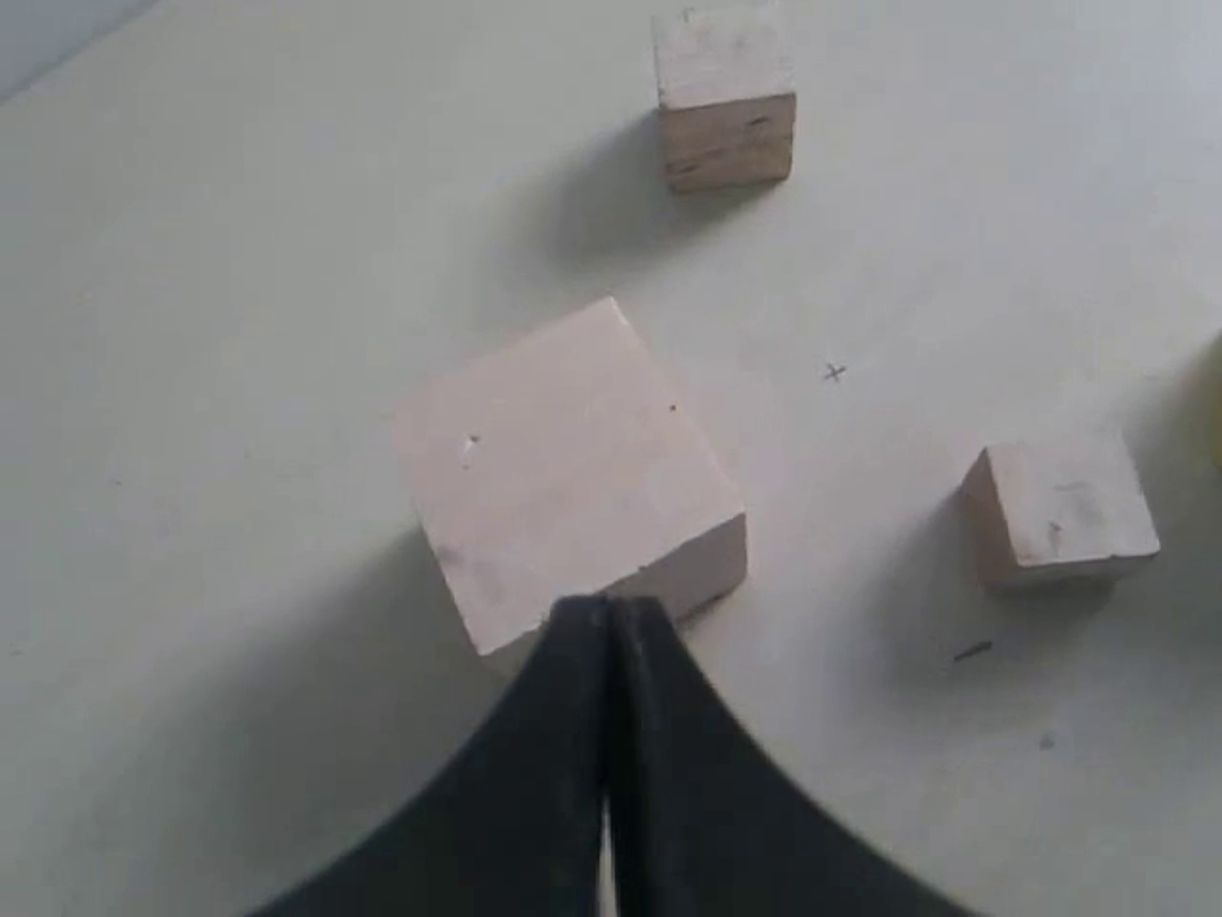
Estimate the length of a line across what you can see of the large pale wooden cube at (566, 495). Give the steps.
Actual size ≈ 8.1 cm
Edges: (435, 557), (702, 432)
Size in pixels = sqrt((702 - 435)^2 + (557 - 432)^2) = 295 px
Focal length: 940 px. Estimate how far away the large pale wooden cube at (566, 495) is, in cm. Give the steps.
Depth = focal length * actual size / size in pixels = 940 * 8.1 / 295 = 25.8 cm
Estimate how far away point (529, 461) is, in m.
0.264
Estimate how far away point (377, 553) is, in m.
0.346
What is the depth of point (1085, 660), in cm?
29.9
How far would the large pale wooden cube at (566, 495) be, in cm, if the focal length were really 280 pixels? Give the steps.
Depth = focal length * actual size / size in pixels = 280 * 8.1 / 295 = 7.7 cm
